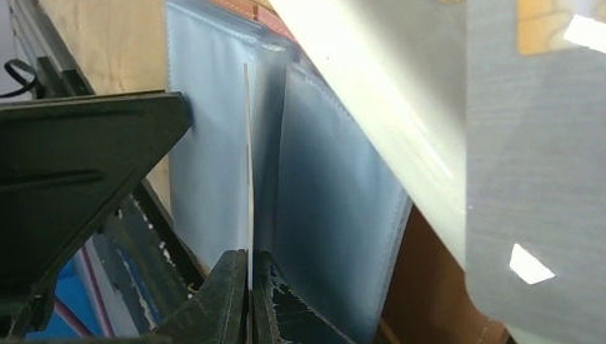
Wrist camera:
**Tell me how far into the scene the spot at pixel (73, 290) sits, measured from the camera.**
571 millimetres.

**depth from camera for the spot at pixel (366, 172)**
117 millimetres.

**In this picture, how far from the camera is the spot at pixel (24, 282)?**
170 millimetres.

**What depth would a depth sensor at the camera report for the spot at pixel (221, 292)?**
106 millimetres.

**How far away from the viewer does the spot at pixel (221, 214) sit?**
181 millimetres.

